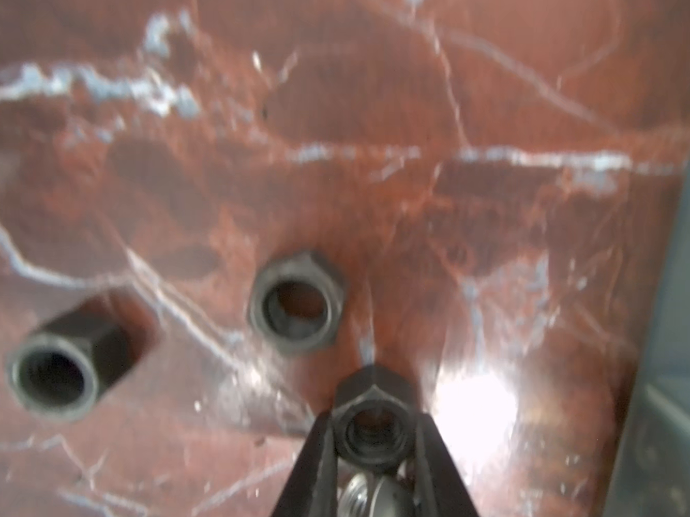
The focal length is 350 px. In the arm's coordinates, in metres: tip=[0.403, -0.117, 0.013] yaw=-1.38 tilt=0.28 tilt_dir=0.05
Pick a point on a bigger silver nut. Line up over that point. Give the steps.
Bigger silver nut: at (385, 448)
Spot straight below the gripper: (379, 438)
Offset right in the picture: about 0.002 m
Offset up in the picture: about 0.003 m
Picture right, in the arm's axes = (cos(yaw), sin(yaw)) = (cos(-1.38), sin(-1.38)) = (0.190, -0.982)
Picture up, in the arm's axes = (-sin(yaw), cos(yaw)) = (0.982, 0.190)
Move = offset right * picture right + offset up * picture up = 0.002 * (0.190, -0.982) + 0.003 * (0.982, 0.190) = (0.003, -0.001) m
Target = tip + move = (0.403, -0.117) + (0.003, -0.001) = (0.406, -0.118) m
Length of the move = sqrt(0.003^2 + (-0.001)^2) = 0.003 m
Lined up already (within 0.02 m)? 0.003 < 0.02, so yes
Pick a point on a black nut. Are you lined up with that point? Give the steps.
Black nut: at (288, 293)
Spot straight below the gripper: (379, 438)
Offset right in the picture: about -0.022 m
Offset up in the picture: about 0.038 m
Picture right, in the arm's axes = (cos(yaw), sin(yaw)) = (cos(-1.38), sin(-1.38)) = (0.190, -0.982)
Picture up, in the arm's axes = (-sin(yaw), cos(yaw)) = (0.982, 0.190)
Move = offset right * picture right + offset up * picture up = -0.022 * (0.190, -0.982) + 0.038 * (0.982, 0.190) = (0.033, 0.029) m
Target = tip + move = (0.403, -0.117) + (0.033, 0.029) = (0.436, -0.088) m
Length of the move = sqrt(0.033^2 + 0.029^2) = 0.044 m
Lined up (within 0.02 m)? 0.044 >= 0.02, so no
